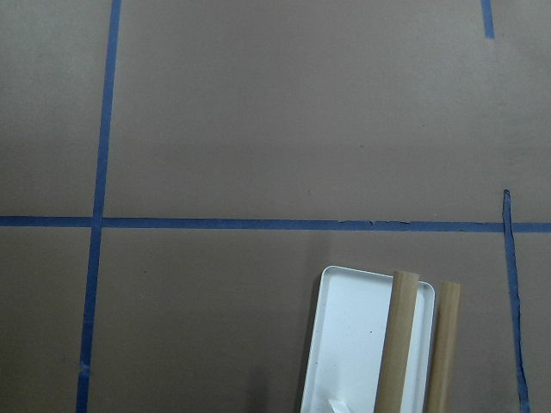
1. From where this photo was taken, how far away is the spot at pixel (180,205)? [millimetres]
~390 mm
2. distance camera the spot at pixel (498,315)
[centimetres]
~37.9 cm
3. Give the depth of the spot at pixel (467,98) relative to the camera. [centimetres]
~41.7 cm
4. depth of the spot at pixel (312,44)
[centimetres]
~42.4 cm
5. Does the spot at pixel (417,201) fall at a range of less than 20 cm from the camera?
no
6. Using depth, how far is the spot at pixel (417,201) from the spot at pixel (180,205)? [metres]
~0.233 m
